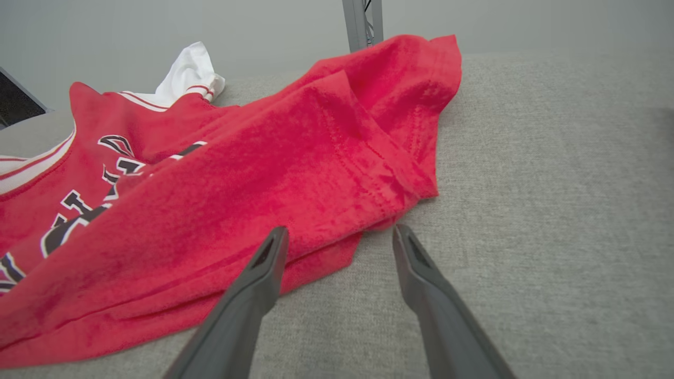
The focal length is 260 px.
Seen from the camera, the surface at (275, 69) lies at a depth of 57.1 cm.
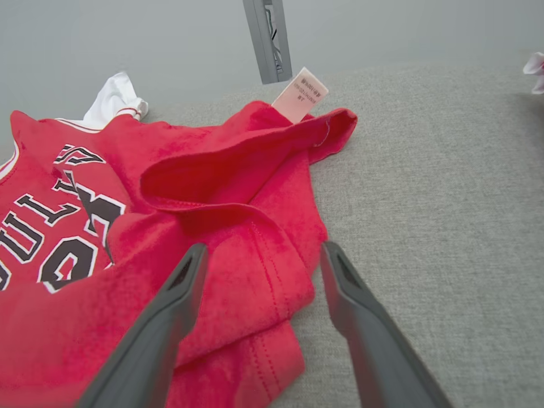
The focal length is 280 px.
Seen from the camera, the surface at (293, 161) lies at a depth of 18.0 cm.
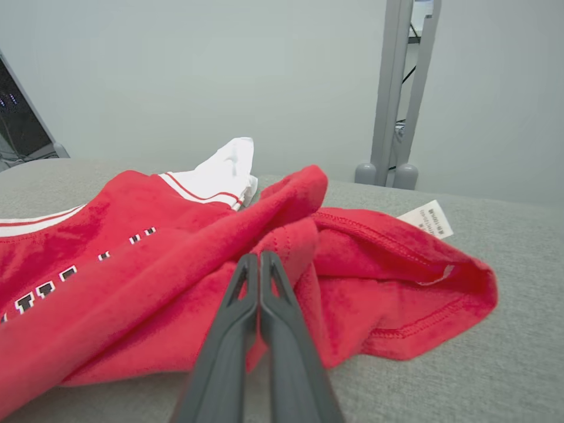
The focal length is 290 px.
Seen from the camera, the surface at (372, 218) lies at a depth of 16.7 cm.
